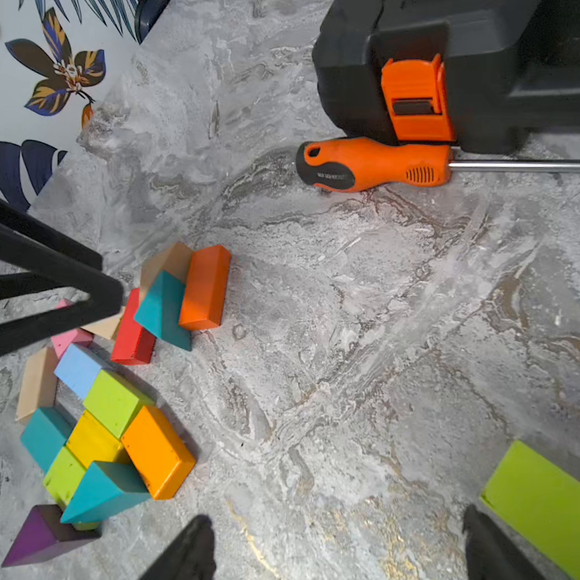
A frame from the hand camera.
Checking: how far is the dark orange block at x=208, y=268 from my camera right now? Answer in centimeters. ~28.7 cm
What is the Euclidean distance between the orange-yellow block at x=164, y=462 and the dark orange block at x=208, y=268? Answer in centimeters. ~13.2 cm
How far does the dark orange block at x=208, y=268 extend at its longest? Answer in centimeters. ~6.4 cm
